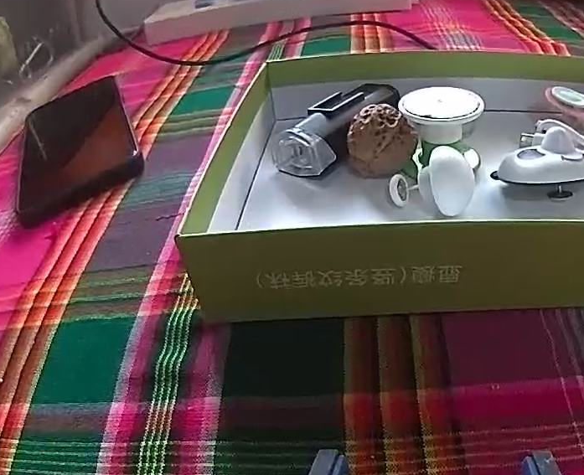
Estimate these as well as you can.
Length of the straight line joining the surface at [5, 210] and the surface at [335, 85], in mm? 202mm
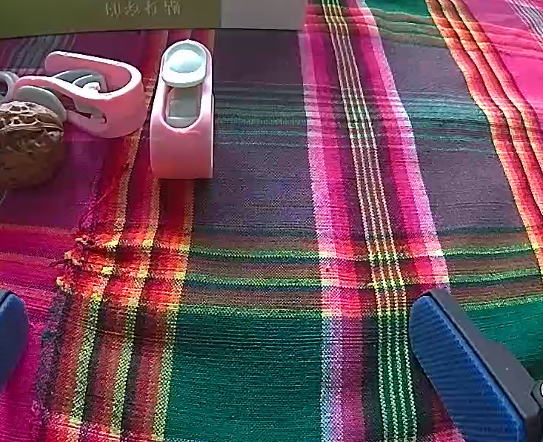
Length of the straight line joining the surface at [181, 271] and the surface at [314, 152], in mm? 62mm
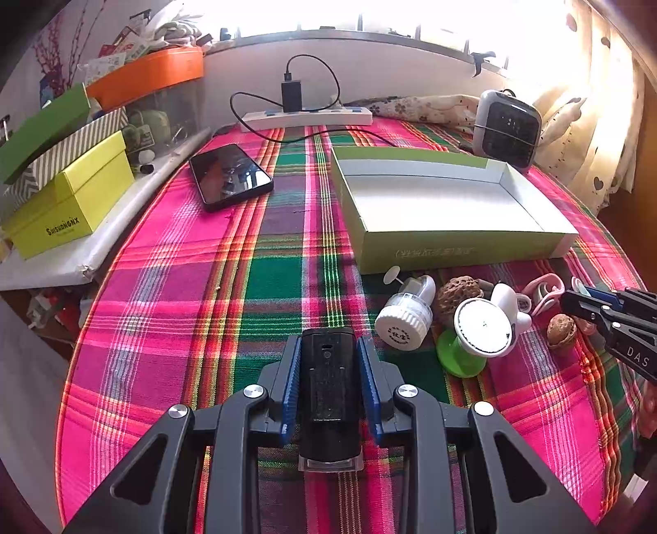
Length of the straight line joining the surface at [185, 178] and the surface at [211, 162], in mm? 41mm
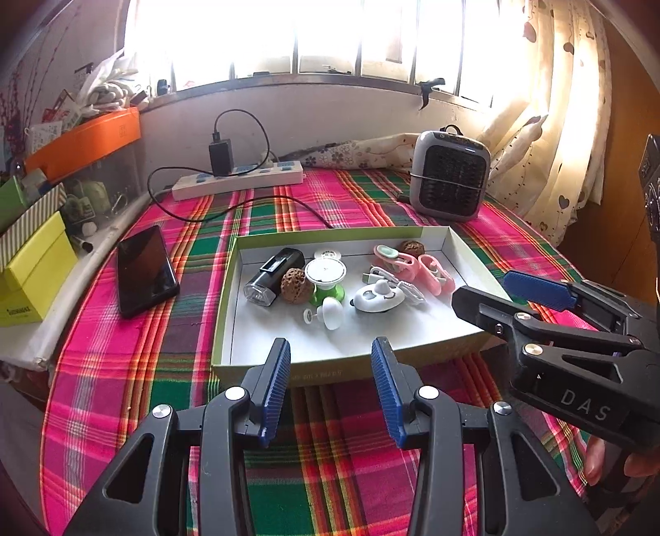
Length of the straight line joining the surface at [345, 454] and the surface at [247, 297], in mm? 153mm
